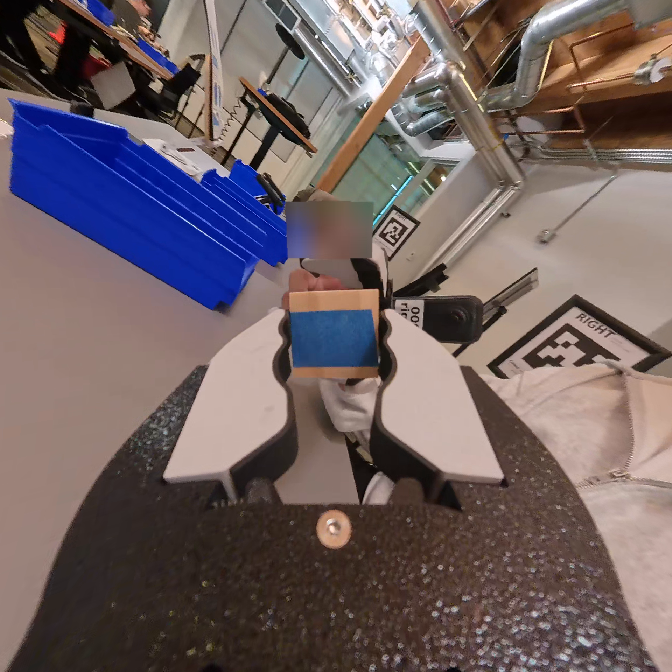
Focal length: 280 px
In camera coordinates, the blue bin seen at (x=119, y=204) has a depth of 35 centimetres.
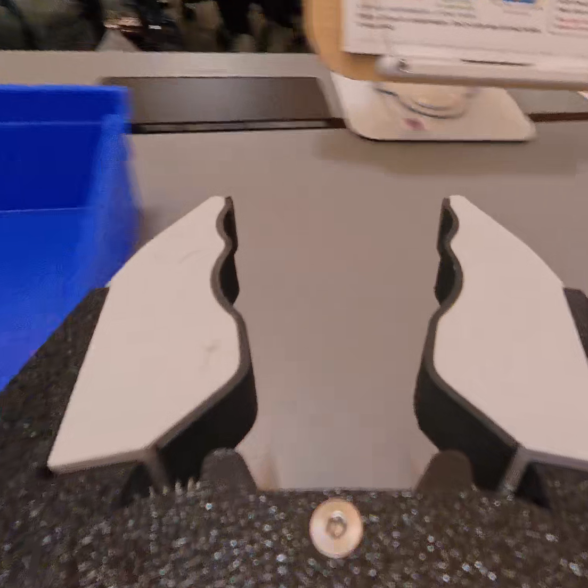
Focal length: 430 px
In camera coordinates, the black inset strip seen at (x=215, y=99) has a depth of 47 centimetres.
